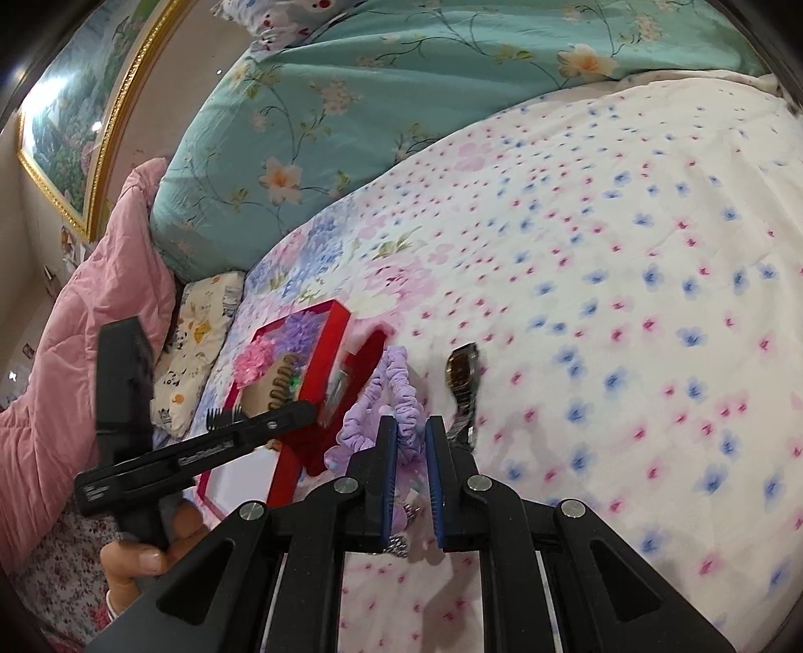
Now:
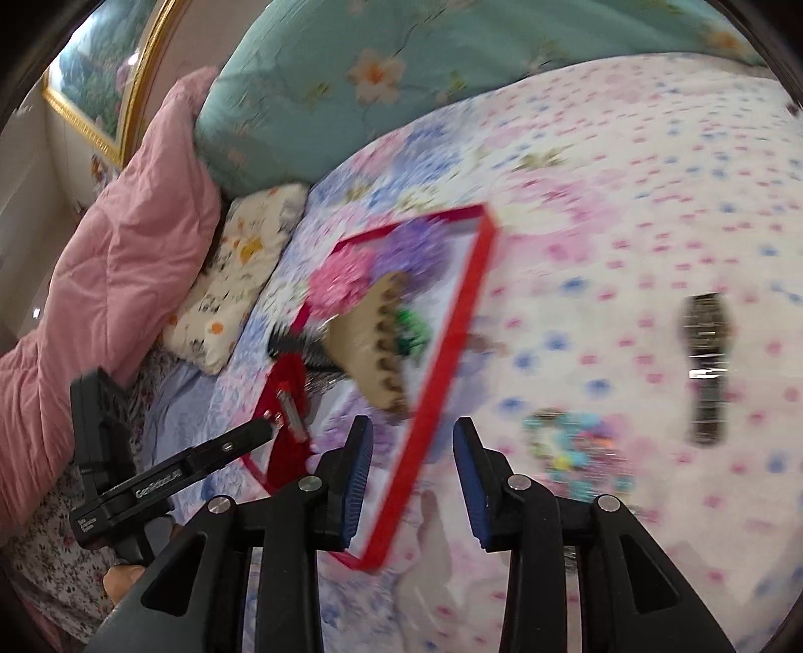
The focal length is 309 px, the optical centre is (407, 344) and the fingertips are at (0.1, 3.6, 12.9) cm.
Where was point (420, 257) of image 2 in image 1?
[298, 341]
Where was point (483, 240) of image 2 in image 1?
[328, 328]
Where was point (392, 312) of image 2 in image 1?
[281, 383]
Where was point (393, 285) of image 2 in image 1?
[284, 363]
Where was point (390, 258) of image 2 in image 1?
[282, 344]
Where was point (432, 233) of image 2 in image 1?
[304, 323]
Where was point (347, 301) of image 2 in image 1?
[256, 380]
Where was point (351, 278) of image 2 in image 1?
[258, 364]
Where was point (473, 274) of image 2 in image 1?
[323, 354]
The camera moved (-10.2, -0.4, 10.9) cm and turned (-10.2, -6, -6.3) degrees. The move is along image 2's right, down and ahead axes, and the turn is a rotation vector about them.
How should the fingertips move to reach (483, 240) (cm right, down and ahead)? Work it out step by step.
In image 1: (328, 328)
Lens distortion: small
With the camera's turn undone = (328, 328) rotated by (10.2, 6, 6.3) degrees = (365, 266)
Shift in x = 365 - 483 = -118 px
Pixels from centre = 365 - 407 = -42 px
Depth = (focal length * move right - pixels from centre * move ahead) / shift = (309 * (-10.2) - (-42) * 10.9) / (-118) = (-3151.8 - (-457.8)) / (-118) = -2694 / (-118) = 22.8 cm
Right of the camera ~ 5.9 cm
Down from the camera ~ -8.2 cm
From the fingertips = (right, down, depth) - fingertips = (5.9, -8.2, 22.8) - (0.1, 3.6, 12.9) = (5.8, -11.8, 9.9) cm
Would closing now pinch that exact spot? no
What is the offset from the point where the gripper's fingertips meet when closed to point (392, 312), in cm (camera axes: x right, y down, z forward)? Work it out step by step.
In image 1: (281, 383)
Lens distortion: too large to triangulate
Depth ~ 24.3 cm
Right of the camera = (x - centre x) * depth / focal length = (392 - 407) * 24.3 / 309 = -1.2 cm
Down from the camera = (y - centre y) * depth / focal length = (312 - 344) * 24.3 / 309 = -2.5 cm
From the fingertips = (right, down, depth) - fingertips = (-1.2, -2.5, 24.3) - (0.1, 3.6, 12.9) = (-1.3, -6.1, 11.4) cm
Would closing now pinch that exact spot? no
